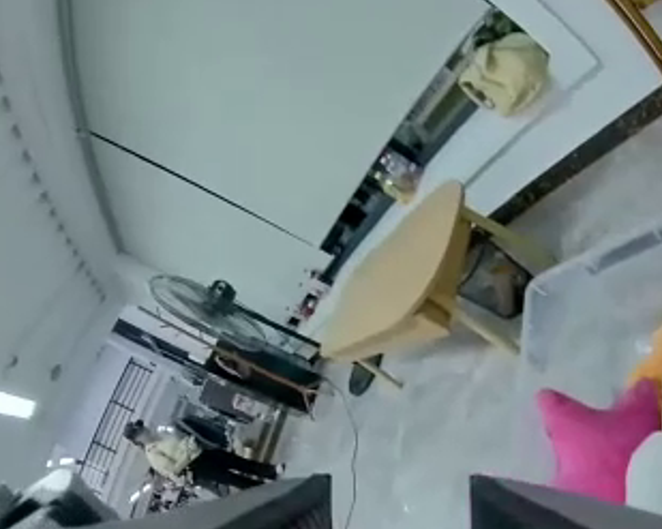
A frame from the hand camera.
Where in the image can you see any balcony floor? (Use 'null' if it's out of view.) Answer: null
